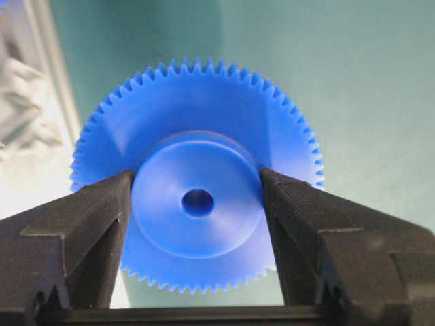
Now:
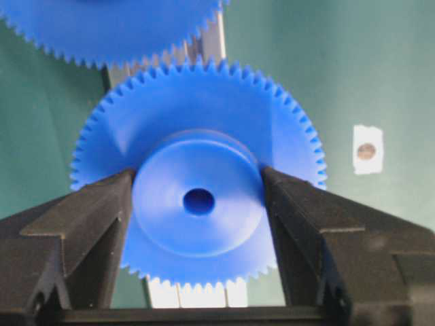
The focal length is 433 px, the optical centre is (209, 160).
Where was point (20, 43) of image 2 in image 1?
out of view
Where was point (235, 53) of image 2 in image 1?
[80, 41]
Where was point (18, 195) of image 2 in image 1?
out of view
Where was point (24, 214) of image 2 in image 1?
on the gripper
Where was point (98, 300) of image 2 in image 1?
on the gripper
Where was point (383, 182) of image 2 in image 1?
hidden
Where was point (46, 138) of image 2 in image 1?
out of view
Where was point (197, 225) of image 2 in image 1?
moved
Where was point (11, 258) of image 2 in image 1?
on the gripper
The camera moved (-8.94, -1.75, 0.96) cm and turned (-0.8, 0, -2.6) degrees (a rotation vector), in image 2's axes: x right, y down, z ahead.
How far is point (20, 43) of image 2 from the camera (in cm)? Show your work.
In image 1: out of view, so can't triangulate
Depth ≈ 24.9 cm
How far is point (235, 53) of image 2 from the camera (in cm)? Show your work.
In image 1: (80, 41)
Lens distortion: small
With the camera's turn undone = (80, 41) rotated by (0.8, 0, 2.6) degrees = (85, 29)
Shift in x = 85 - 235 = -150 px
Pixels from centre = 85 - 209 = -124 px
Depth = (focal length * move right - pixels from centre * move ahead) / shift = (433 * (-8.94) - (-124) * 0.96) / (-150) = (-3871.02 - (-119.04)) / (-150) = -3751.98 / (-150) = 25.0 cm
